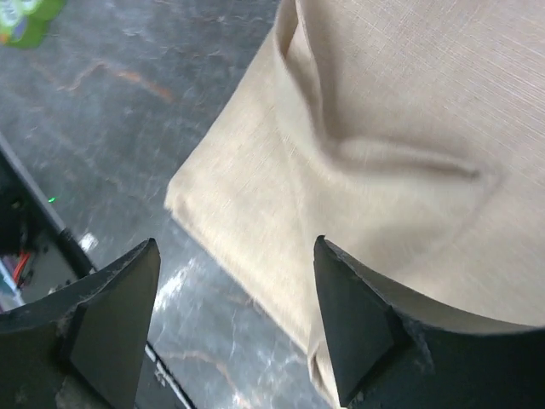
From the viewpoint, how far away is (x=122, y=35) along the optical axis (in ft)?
0.863

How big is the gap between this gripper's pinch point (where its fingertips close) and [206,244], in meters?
0.120

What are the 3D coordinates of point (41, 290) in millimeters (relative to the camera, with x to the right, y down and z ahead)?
(-228, 85, 343)

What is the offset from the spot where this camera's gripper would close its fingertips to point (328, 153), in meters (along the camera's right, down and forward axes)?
(0.047, -0.047, 0.068)

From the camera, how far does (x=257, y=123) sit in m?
0.231

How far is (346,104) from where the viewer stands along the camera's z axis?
0.684ft

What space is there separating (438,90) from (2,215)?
35.5 cm

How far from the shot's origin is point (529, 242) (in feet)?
0.607

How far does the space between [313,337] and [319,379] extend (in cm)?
2.6

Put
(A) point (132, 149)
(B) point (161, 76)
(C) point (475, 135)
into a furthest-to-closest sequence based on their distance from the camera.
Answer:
1. (A) point (132, 149)
2. (B) point (161, 76)
3. (C) point (475, 135)

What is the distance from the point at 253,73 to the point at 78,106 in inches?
6.45

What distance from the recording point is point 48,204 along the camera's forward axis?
0.330 meters

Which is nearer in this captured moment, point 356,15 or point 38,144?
point 356,15

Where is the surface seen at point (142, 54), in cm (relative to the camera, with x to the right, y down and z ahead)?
(-9.4, -10.9, 25.8)

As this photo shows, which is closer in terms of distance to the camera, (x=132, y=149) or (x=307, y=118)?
(x=307, y=118)

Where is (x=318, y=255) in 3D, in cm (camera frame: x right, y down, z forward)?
(1.8, 2.0, 14.7)

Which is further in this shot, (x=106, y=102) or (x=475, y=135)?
(x=106, y=102)

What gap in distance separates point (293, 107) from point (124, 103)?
137 mm

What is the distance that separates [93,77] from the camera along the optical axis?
28.2 centimetres

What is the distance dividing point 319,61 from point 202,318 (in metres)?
0.196

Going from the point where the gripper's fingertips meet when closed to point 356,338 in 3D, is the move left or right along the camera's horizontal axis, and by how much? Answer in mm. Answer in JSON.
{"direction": "right", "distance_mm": 37}

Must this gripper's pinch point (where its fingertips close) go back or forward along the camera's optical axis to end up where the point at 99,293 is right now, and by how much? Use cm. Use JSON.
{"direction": "back", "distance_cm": 6.2}

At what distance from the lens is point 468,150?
0.618 feet

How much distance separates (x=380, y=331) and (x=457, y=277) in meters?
0.136

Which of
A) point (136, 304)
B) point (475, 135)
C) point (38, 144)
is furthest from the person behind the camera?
point (38, 144)

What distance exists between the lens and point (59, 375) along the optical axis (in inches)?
2.57

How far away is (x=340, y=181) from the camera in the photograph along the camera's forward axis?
0.708 ft
